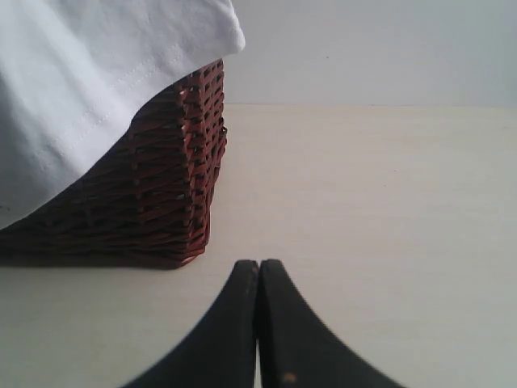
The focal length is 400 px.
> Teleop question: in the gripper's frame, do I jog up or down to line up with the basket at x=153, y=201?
The gripper should go down.
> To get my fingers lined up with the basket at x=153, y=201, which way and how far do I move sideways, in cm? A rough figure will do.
Roughly 8 cm to the left.
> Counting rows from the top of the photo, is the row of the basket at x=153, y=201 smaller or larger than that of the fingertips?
The row number is smaller for the basket at x=153, y=201.
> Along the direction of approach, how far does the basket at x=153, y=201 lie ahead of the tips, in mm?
Looks like 192 mm.
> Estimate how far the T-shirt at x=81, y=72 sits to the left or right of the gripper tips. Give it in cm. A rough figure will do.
Just about 8 cm to the left.
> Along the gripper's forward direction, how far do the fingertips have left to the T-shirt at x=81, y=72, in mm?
Something like 102 mm.
